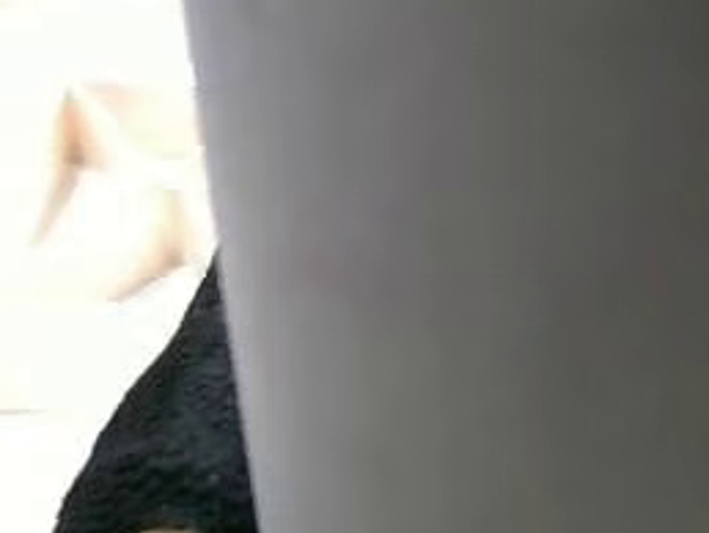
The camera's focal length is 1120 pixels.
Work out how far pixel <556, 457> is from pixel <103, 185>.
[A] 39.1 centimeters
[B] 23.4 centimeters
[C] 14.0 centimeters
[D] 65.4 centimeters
[A] 39.1 centimeters
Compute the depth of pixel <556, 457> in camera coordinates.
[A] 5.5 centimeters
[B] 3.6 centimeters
[A] 5.5 centimeters
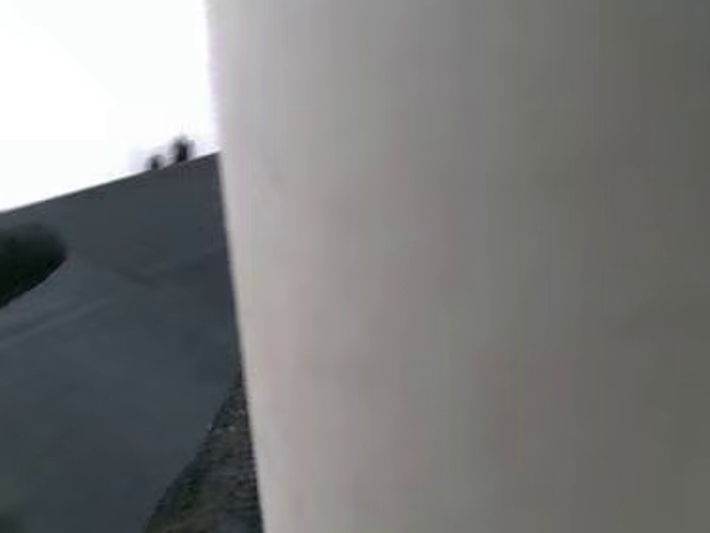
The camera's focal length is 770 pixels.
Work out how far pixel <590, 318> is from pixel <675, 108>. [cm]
1.2 centimeters
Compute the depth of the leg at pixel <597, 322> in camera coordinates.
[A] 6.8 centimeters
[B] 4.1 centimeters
[B] 4.1 centimeters
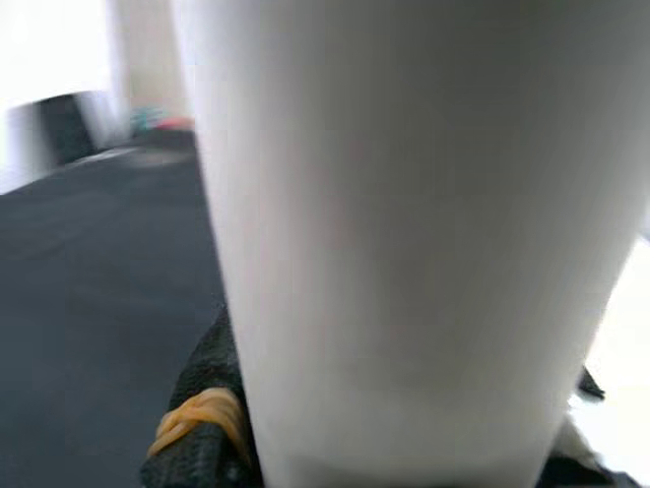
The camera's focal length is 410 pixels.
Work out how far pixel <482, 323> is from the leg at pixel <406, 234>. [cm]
1.5 centimeters
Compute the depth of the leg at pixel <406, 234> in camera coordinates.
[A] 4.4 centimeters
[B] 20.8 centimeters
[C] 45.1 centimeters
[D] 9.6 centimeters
[A] 4.4 centimeters
